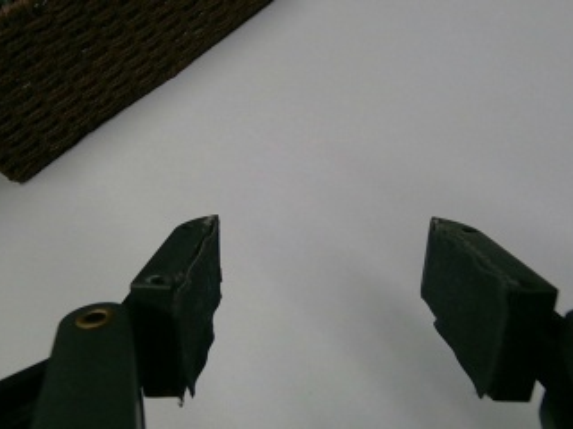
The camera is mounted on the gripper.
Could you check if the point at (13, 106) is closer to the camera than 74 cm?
Yes.
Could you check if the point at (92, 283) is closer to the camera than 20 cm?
No.
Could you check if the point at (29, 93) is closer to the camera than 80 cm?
Yes.
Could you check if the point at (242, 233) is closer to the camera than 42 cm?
Yes.
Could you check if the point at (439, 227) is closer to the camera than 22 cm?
Yes.
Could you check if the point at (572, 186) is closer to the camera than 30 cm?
Yes.
